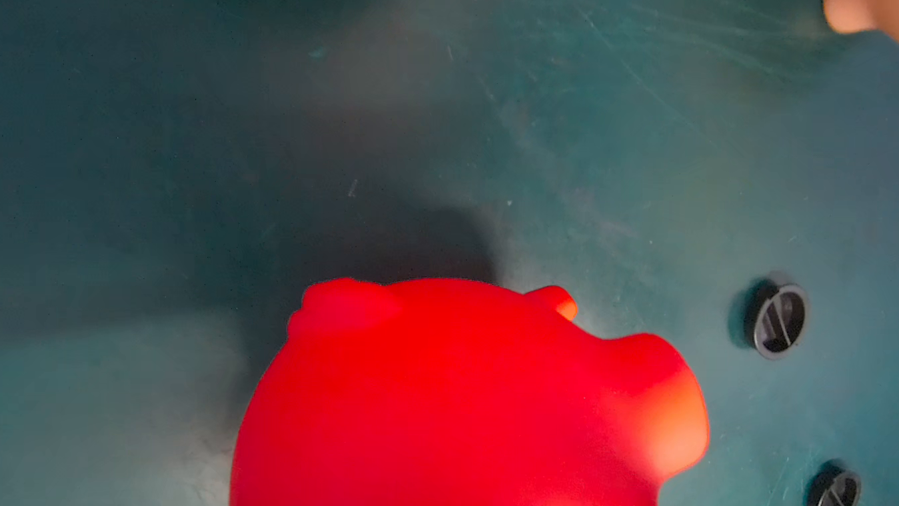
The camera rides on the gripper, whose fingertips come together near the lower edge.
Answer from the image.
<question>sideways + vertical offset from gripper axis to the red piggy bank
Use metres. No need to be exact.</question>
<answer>right: 0.00 and up: 0.02</answer>
